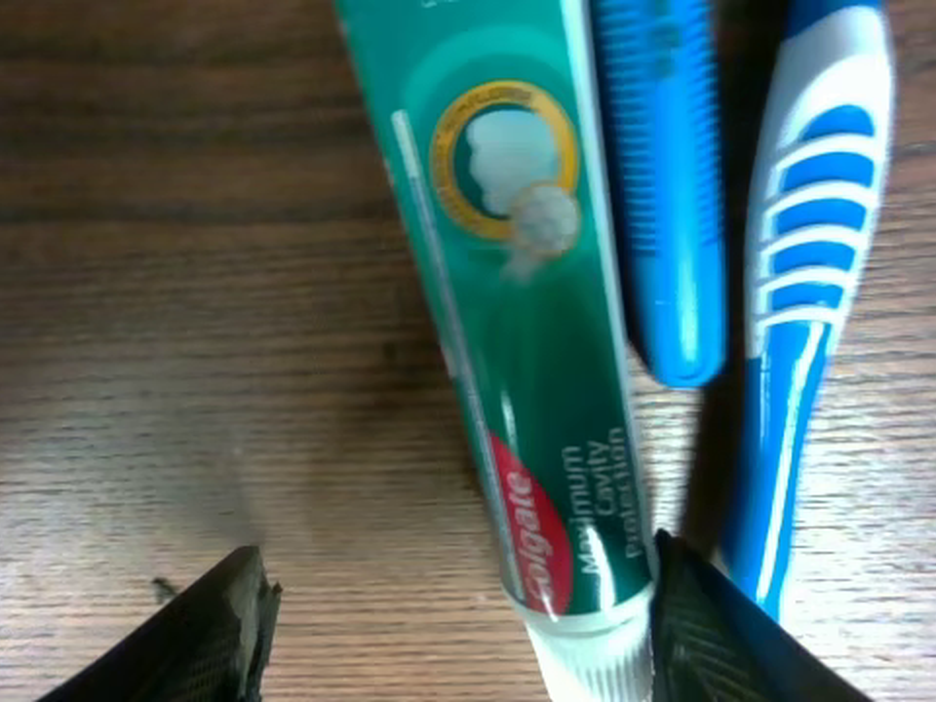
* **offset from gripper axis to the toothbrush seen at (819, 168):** 0.04 m to the right and 0.06 m up.
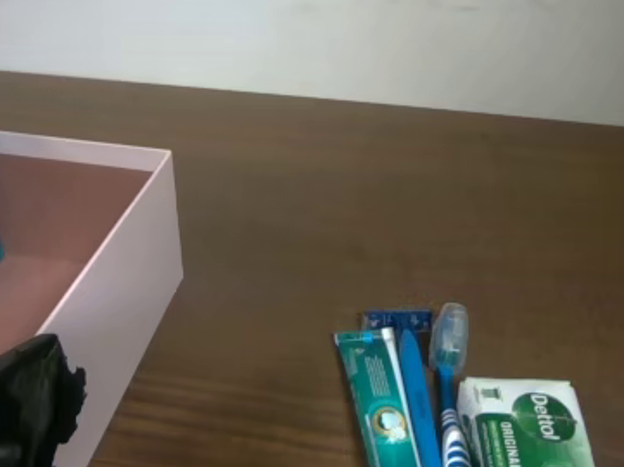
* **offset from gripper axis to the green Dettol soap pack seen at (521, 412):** 0.08 m to the right and 0.14 m down.
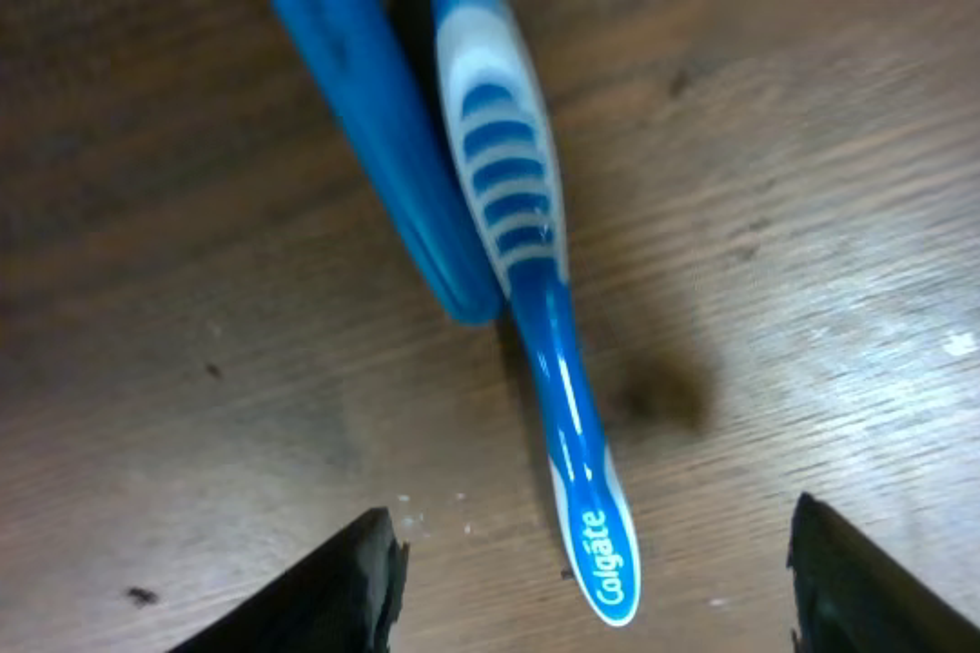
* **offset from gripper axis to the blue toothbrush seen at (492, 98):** 0.01 m to the left and 0.07 m up.
